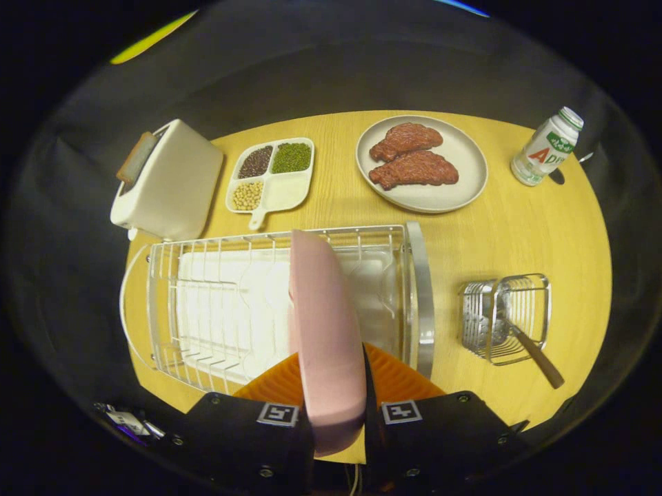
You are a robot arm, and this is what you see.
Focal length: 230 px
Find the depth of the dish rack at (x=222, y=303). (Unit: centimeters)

That's 30.9 centimeters.

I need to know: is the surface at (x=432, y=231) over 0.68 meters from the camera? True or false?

False.

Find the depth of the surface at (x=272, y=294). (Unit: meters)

It's about 0.296 meters away.

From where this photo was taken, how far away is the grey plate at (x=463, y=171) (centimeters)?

28.9 centimeters or so.

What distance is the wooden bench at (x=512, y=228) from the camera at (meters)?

Looks like 0.255 meters.

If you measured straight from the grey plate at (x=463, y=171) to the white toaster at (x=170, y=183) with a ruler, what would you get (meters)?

~0.452 meters

